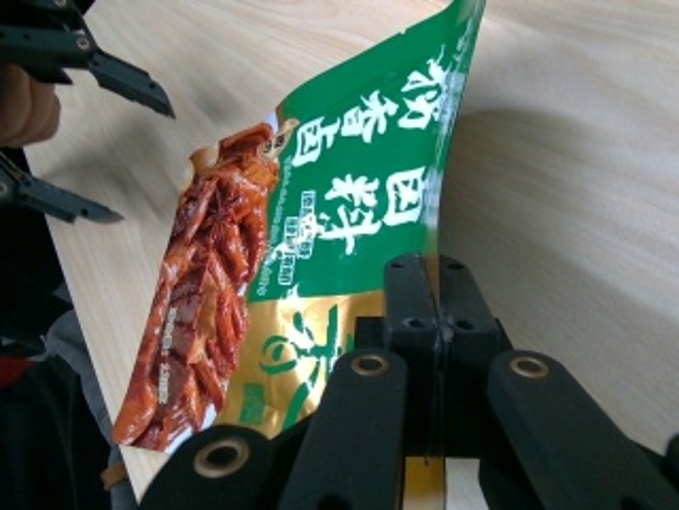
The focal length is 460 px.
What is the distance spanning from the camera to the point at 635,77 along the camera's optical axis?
14.7cm

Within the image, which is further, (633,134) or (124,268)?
(124,268)

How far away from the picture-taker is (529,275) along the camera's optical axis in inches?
5.67

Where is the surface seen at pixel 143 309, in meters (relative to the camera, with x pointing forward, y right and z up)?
(0.255, -0.104, -0.029)

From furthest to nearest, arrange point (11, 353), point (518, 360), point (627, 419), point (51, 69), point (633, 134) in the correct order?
point (11, 353) > point (51, 69) > point (633, 134) > point (627, 419) > point (518, 360)

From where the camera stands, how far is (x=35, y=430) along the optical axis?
13.63 inches

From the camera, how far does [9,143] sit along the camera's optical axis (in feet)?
0.958

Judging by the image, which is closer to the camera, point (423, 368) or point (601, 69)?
point (423, 368)

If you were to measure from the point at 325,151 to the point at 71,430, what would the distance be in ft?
0.943

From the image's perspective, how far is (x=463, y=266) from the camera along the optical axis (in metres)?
0.108

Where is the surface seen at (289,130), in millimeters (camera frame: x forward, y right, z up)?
(211, -22, 56)

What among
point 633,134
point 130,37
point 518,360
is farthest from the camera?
point 130,37

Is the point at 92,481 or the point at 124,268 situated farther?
the point at 92,481

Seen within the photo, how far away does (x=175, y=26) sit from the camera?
0.375m

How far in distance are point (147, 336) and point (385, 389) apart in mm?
194

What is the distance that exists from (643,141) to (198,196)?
20.0 centimetres

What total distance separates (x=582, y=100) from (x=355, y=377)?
14.0 centimetres

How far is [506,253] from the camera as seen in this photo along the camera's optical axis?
0.495 feet

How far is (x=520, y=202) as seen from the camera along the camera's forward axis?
15.5cm

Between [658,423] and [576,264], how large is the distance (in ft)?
0.159

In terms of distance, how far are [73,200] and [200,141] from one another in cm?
8.5

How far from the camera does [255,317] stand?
0.609 feet

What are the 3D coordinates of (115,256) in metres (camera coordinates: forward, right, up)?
(0.293, -0.136, -0.001)
